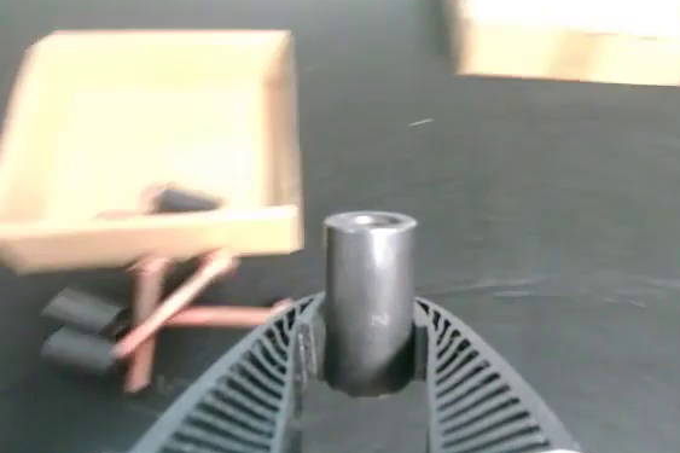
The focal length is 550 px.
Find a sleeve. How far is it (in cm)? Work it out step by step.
Pixel: (371, 257)
Edges: (326, 303), (412, 303)
Apparent span = 412 − 326 = 86 px
Real span ≈ 1.9 cm
Depth = focal length × real span ÷ apparent span = 550 × 1.9 ÷ 86 = 12.2 cm
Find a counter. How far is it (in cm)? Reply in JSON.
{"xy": [604, 205], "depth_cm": 37.8}
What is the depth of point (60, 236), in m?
0.295
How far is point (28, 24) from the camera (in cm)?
43.5
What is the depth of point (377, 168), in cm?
38.2
